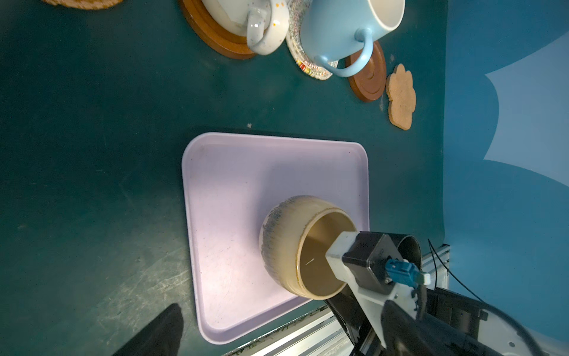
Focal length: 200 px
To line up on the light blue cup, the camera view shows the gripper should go up.
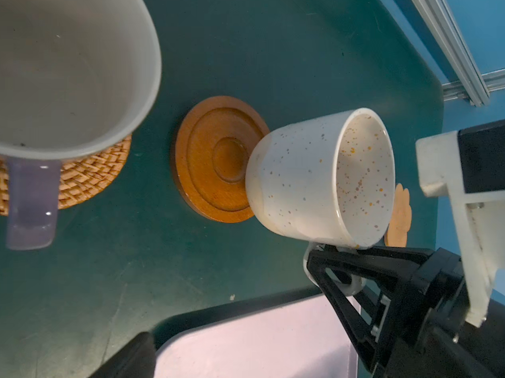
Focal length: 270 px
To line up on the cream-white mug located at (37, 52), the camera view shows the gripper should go up.
